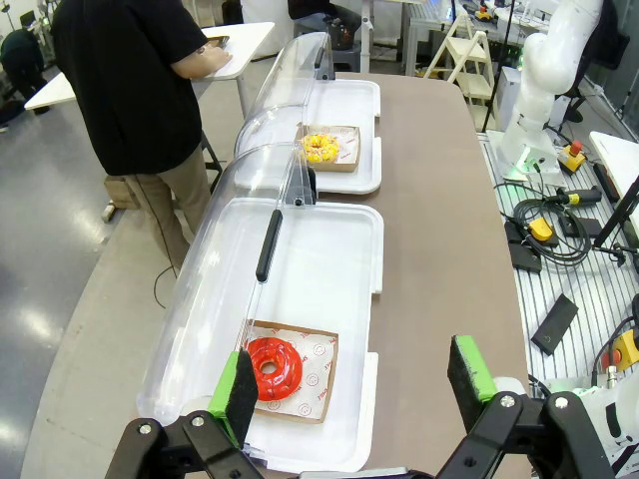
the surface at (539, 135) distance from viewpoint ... 3 feet
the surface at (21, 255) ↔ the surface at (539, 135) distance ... 9 feet
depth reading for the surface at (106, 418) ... 4 feet
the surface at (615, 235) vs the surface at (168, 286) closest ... the surface at (615, 235)
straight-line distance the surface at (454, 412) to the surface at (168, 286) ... 5 feet
